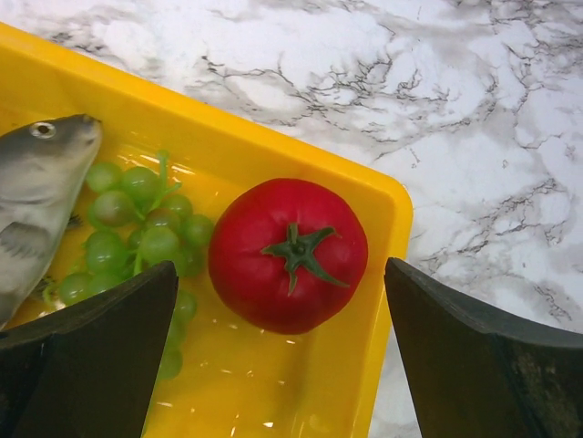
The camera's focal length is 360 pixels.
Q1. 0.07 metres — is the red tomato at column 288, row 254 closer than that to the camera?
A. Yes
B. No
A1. B

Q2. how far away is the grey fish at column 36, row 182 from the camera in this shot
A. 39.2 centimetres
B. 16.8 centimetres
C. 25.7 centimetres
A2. B

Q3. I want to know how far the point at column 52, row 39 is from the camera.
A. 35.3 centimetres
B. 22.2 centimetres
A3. B

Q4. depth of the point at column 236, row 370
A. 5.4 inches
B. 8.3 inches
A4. B

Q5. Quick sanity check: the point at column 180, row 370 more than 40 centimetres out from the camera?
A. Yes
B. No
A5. B

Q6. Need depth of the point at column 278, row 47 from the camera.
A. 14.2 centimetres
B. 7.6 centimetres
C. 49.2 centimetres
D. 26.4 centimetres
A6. D

